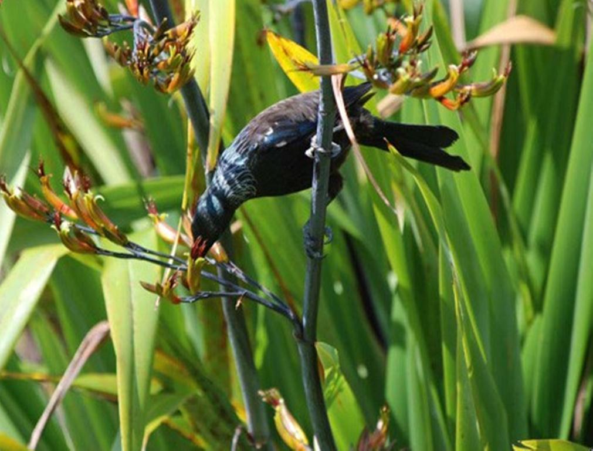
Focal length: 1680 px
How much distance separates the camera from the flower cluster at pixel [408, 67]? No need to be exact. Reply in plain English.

About 1.4 metres from the camera.

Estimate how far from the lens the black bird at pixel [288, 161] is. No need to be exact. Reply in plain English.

It's 1.8 metres away.

